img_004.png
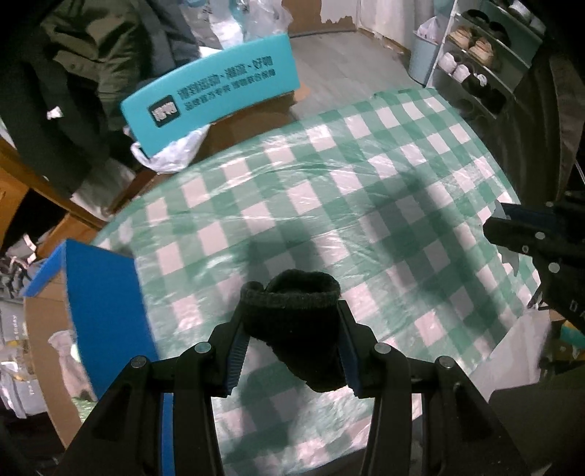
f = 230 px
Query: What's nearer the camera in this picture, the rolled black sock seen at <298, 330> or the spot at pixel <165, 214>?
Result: rolled black sock seen at <298, 330>
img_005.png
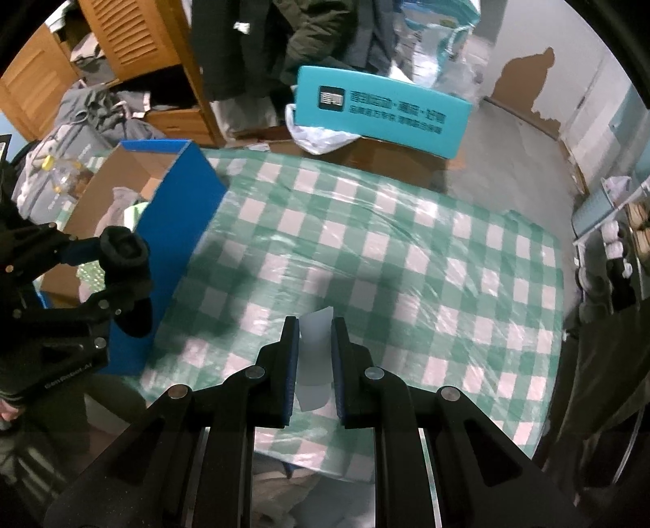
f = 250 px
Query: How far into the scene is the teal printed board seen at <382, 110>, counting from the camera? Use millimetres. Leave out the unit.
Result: 398
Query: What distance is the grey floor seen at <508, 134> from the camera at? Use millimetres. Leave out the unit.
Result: 882
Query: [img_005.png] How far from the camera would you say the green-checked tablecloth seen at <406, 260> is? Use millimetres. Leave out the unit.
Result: 314
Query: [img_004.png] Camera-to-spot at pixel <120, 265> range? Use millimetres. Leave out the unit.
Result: 202
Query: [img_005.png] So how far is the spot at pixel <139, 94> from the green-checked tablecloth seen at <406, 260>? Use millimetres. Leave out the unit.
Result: 1193
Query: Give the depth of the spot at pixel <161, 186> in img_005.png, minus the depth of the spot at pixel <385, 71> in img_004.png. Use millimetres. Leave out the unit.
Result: -614
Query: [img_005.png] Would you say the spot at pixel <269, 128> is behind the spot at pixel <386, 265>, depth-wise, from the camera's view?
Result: Yes
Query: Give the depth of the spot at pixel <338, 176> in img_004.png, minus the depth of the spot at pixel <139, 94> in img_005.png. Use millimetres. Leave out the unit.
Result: -422
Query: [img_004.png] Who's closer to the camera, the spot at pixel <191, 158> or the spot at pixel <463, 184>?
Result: spot at pixel <463, 184>
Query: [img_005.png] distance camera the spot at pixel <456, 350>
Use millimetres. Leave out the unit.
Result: 269
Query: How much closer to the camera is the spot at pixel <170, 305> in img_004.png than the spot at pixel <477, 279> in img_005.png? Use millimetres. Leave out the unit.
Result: 71
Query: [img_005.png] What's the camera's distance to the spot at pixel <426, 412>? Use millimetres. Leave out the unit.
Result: 62
